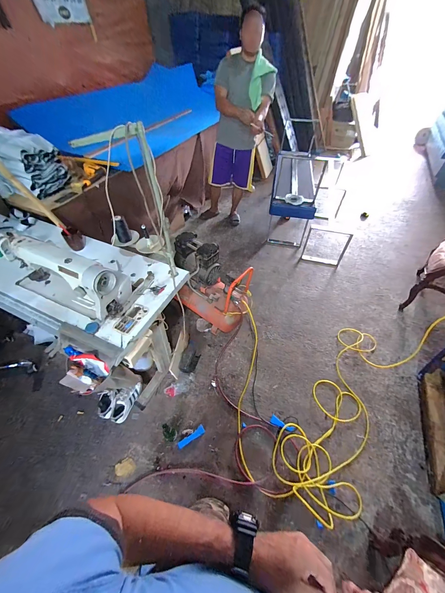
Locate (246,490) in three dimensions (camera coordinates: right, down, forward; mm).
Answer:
(118, 972, 1177)

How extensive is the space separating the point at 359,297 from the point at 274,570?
6.812 ft

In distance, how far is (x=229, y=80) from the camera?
1878 mm

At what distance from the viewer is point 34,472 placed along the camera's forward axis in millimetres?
1282

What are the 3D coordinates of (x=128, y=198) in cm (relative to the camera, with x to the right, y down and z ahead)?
(-72.2, -75.3, 180.5)

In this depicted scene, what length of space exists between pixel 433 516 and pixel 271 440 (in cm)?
78.9

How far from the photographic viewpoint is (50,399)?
163.0 cm

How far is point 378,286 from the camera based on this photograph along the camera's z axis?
2129 mm

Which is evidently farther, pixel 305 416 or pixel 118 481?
pixel 305 416

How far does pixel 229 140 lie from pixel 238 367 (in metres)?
2.018

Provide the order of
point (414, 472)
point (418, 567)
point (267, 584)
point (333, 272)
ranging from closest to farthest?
point (267, 584)
point (418, 567)
point (414, 472)
point (333, 272)

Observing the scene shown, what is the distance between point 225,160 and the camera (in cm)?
231.2

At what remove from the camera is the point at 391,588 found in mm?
739

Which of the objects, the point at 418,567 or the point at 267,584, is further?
the point at 418,567

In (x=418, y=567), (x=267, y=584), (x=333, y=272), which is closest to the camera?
(x=267, y=584)

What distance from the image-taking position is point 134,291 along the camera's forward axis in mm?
1068

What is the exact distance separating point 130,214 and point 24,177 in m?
0.681

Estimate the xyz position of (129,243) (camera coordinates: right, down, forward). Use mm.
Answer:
(-432, -247, 1092)

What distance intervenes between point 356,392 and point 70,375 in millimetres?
1594

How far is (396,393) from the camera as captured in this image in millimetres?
1529

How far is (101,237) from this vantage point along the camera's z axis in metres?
1.687

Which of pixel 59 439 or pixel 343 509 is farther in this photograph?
pixel 59 439

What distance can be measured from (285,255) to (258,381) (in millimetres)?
1374
